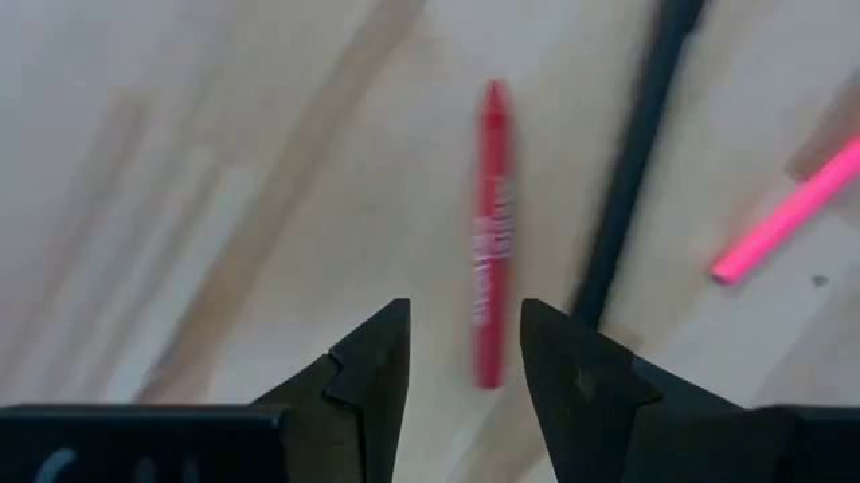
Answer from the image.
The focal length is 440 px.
Turn the picture a full 360 degrees. Is the red crayon seen at column 493, row 203 now to the right or left of the dark stick seen at column 667, row 54? -> Left
Working up from the photo's lower edge, would the dark stick seen at column 667, row 54 be met sooner than the red crayon seen at column 493, row 203? -> No
If a spotlight sweeping sideways lit the red crayon seen at column 493, row 203 first and then the dark stick seen at column 667, row 54, which way was it moving, left or right? -> Right
